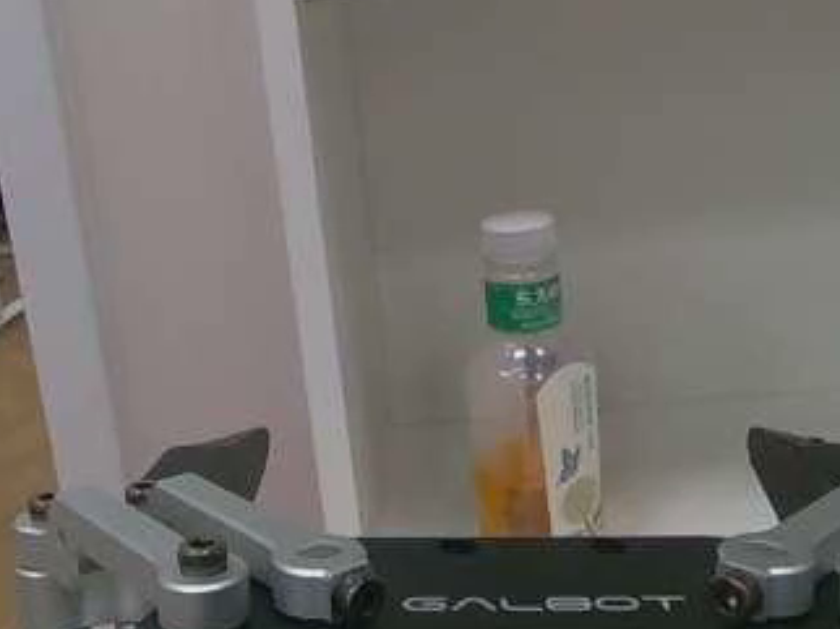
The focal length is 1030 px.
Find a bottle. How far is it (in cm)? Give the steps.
Location: (533, 395)
Endpoints: (470, 376), (592, 372)
Span in pixels = sqrt((592 - 470)^2 + (376 - 372)^2) = 122 px
Physical span: about 6.5 cm
Distance = focal length * physical span / span in pixels = 1030 * 6.5 / 122 = 54.9 cm
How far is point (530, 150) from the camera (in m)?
0.73
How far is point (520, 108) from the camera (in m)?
0.72
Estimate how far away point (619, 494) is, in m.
0.65
